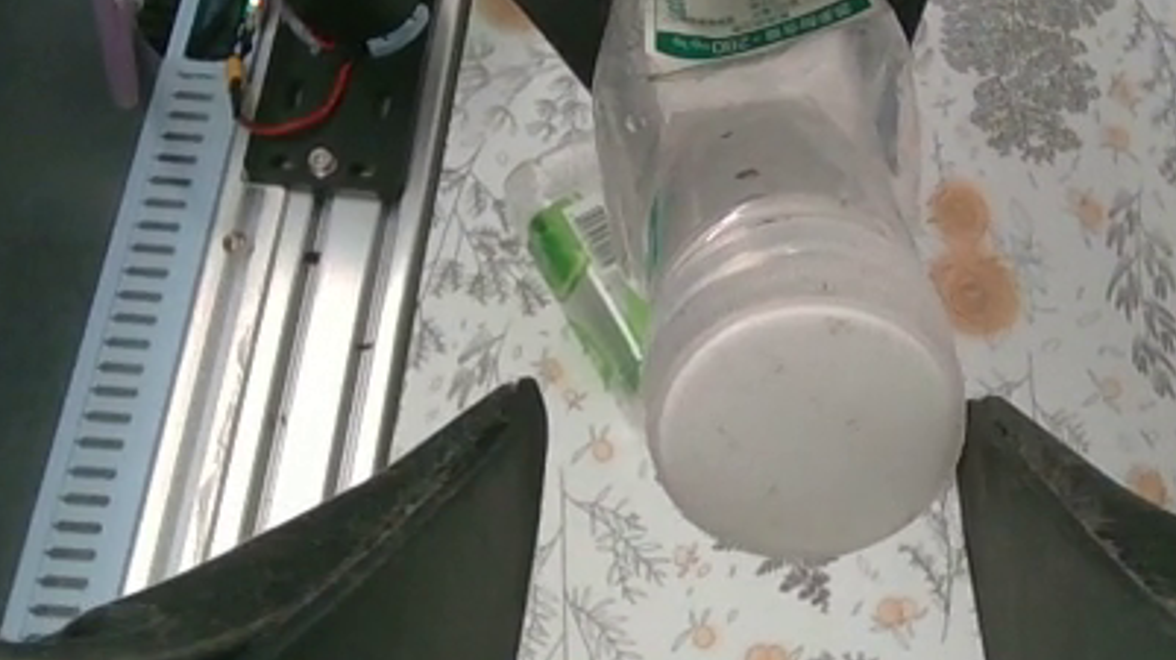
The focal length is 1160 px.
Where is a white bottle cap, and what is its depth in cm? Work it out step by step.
Location: (805, 385)
Opposite edges: (782, 224), (824, 556)
Apparent size = sqrt((824 - 782)**2 + (556 - 224)**2) = 335 px
Real size ~ 4.2 cm
Depth = focal length * real size / apparent size = 1160 * 4.2 / 335 = 14.5 cm
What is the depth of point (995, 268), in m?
0.557
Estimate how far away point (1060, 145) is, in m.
0.587
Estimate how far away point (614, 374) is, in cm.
48.8
